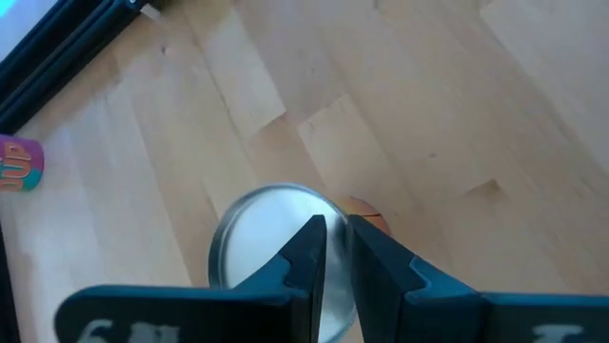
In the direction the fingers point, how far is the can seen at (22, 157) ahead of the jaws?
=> About 22.5cm.
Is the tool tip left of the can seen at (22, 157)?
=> No.
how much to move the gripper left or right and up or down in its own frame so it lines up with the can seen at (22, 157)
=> Left: 32.6cm, down: 4.3cm.
